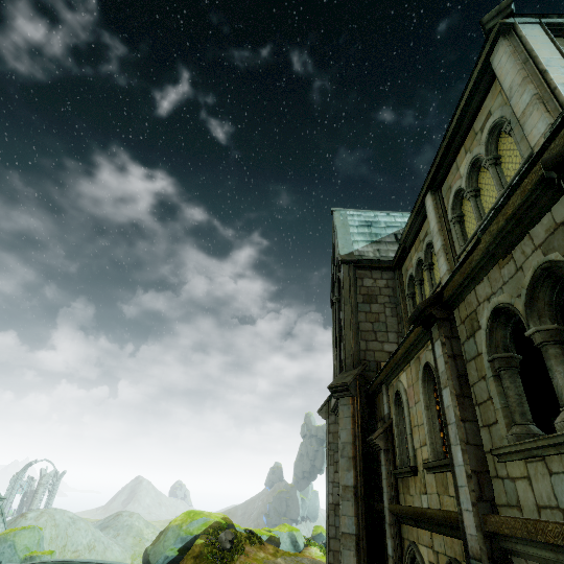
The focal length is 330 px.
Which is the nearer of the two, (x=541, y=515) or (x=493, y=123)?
(x=541, y=515)

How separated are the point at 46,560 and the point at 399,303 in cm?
2713

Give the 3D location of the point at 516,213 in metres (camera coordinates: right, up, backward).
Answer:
(2.94, 0.84, -4.20)

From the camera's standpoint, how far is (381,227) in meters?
17.7

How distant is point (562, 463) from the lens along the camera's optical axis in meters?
3.39

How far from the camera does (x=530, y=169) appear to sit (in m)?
3.89

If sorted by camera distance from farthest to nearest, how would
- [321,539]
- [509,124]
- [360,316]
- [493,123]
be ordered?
[321,539]
[360,316]
[493,123]
[509,124]

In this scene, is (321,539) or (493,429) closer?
(493,429)

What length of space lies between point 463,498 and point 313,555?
114 feet

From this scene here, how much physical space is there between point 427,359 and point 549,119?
4.80m

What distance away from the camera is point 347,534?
31.0 feet

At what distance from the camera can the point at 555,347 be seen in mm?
3839

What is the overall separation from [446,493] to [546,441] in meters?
3.28

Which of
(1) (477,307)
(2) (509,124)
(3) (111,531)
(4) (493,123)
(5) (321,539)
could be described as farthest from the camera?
(3) (111,531)

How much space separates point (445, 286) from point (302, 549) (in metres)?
36.3

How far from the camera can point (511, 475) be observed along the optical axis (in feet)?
13.7

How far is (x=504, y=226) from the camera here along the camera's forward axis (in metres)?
4.40

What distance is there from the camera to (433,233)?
10.2 meters

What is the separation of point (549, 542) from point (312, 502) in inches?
3432

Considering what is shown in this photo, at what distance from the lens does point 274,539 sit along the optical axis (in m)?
28.7

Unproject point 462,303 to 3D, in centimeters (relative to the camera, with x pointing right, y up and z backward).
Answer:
(314, -39, -578)

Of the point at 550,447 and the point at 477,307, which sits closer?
the point at 550,447

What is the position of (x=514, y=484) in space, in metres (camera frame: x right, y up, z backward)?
(2.96, -2.58, -4.12)
